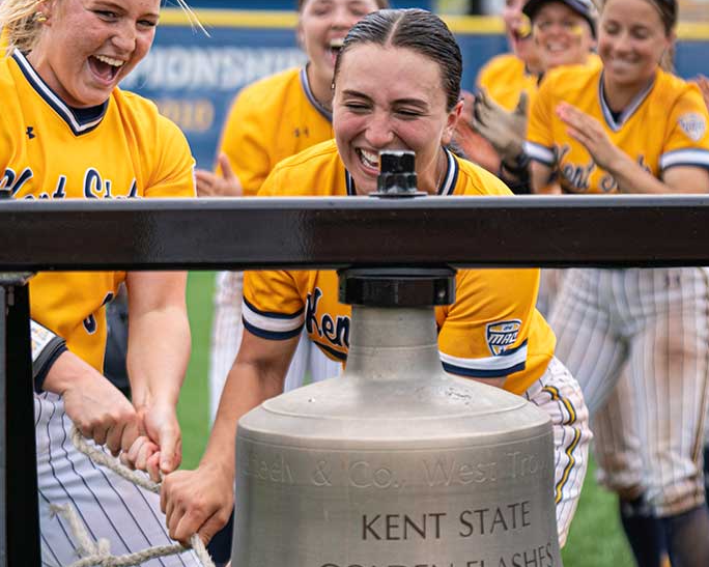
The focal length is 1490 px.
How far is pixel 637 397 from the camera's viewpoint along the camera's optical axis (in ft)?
15.3

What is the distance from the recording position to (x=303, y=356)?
4.44 metres

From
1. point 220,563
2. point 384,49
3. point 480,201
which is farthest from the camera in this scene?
point 220,563

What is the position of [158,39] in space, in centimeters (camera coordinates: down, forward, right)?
(-297, 1811, -240)

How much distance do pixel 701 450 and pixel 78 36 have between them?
2.68 meters

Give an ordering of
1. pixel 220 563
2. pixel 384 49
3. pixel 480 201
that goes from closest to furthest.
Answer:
pixel 480 201, pixel 384 49, pixel 220 563

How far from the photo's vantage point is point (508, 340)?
2737 mm

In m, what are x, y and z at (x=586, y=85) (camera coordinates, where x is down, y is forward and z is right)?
(-0.66, 5.00, 0.78)

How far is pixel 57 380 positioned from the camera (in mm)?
2467

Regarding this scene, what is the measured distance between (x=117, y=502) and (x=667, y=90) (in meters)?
2.61

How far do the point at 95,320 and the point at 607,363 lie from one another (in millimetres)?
2208

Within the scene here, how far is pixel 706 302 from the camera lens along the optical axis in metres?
4.62

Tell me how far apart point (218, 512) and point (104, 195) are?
0.74 meters

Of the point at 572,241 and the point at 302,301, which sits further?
the point at 302,301

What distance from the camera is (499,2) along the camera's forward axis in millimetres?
23054

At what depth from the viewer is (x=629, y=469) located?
192 inches

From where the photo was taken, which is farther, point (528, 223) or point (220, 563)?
point (220, 563)

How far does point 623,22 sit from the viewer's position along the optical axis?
462cm

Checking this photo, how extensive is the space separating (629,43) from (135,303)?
7.30 ft

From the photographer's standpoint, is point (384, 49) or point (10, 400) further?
point (384, 49)

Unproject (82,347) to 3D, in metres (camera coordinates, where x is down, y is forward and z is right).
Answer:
(0.13, 2.97, -0.54)

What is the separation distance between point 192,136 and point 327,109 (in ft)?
45.5

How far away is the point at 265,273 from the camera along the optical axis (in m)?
2.66
